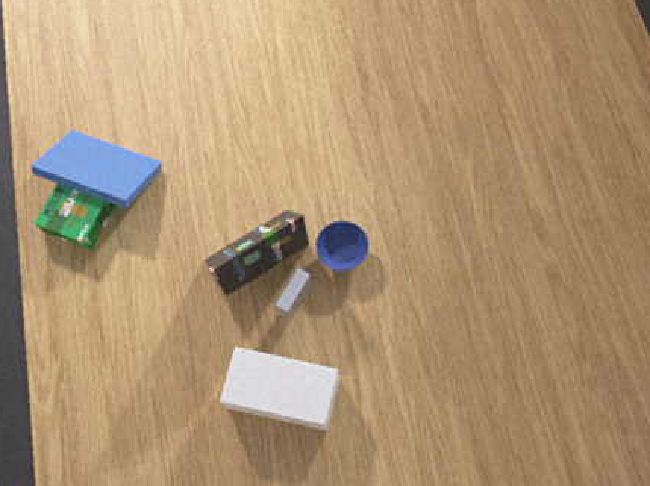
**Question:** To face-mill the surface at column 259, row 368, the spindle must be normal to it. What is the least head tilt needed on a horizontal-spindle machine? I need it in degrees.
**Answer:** roughly 90°

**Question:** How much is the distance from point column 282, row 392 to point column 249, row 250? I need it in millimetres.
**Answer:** roughly 200 mm

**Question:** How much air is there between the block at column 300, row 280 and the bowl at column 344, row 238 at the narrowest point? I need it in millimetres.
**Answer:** roughly 29 mm

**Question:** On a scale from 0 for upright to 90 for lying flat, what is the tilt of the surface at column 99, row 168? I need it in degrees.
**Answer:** roughly 63°

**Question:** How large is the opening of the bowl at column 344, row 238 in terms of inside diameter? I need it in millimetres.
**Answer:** roughly 77 mm

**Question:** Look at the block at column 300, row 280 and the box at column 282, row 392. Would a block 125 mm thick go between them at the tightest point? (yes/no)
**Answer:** no

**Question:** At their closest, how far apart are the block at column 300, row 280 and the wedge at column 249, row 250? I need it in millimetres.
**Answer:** roughly 39 mm

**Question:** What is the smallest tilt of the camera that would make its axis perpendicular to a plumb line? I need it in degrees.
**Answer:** roughly 70°

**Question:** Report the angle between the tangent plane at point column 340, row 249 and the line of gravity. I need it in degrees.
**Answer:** roughly 90°

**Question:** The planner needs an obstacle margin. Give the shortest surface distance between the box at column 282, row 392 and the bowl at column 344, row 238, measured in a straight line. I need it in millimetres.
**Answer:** roughly 149 mm

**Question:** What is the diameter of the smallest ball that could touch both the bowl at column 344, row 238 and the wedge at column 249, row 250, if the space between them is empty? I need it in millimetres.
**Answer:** roughly 13 mm

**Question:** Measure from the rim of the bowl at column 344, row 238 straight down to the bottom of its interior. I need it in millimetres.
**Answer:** roughly 24 mm

